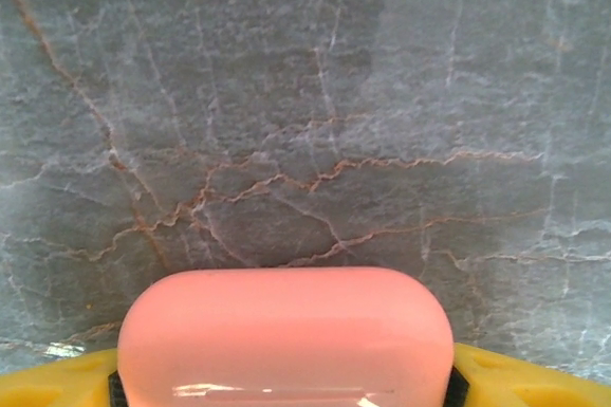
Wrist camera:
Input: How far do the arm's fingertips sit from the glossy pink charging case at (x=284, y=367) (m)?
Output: 0.025 metres.
